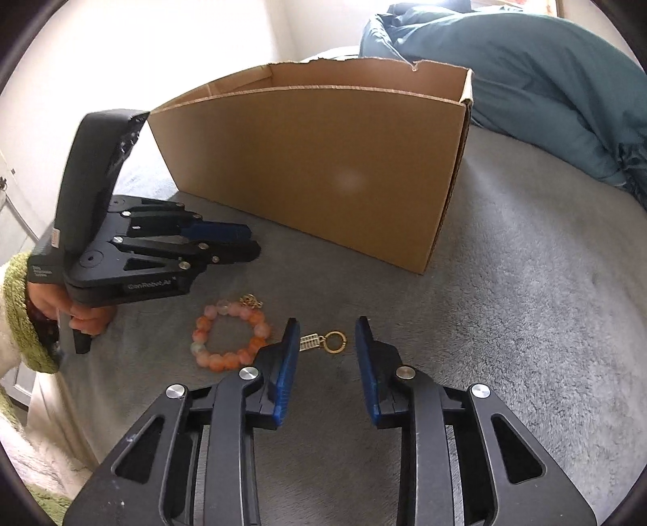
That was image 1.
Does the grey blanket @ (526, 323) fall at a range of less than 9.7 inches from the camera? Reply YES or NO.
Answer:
YES
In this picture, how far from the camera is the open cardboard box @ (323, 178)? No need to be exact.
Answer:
approximately 5 inches
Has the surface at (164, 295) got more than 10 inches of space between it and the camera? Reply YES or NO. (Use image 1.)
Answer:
NO
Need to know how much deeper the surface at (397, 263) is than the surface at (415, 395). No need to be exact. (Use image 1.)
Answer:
approximately 4 inches
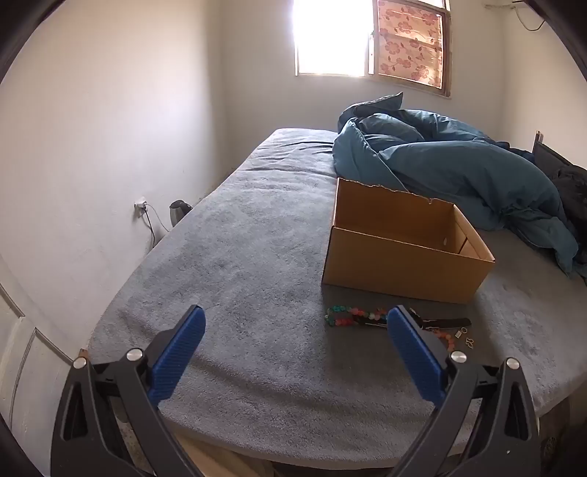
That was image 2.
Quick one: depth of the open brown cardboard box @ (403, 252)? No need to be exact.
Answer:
approximately 12 inches
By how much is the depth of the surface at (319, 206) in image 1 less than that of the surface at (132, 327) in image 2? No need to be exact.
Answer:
5 inches
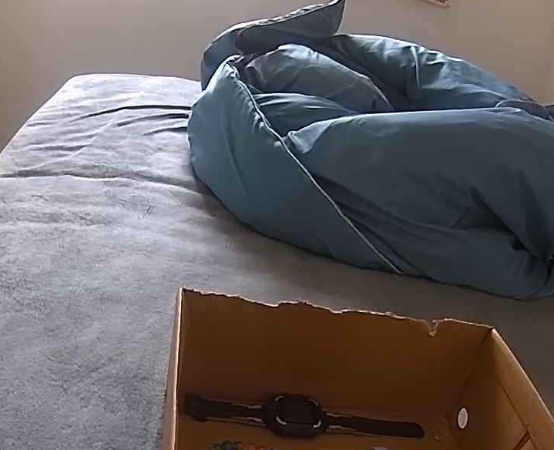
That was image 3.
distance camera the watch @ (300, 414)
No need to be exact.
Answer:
approximately 15 inches
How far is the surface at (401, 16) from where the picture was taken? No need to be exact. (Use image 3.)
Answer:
approximately 74 inches
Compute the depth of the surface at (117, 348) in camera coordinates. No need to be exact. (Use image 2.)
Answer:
approximately 9 inches
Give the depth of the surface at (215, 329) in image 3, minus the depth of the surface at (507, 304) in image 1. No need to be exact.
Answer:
9 inches
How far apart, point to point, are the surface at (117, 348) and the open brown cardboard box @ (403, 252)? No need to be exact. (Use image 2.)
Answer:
approximately 18 inches
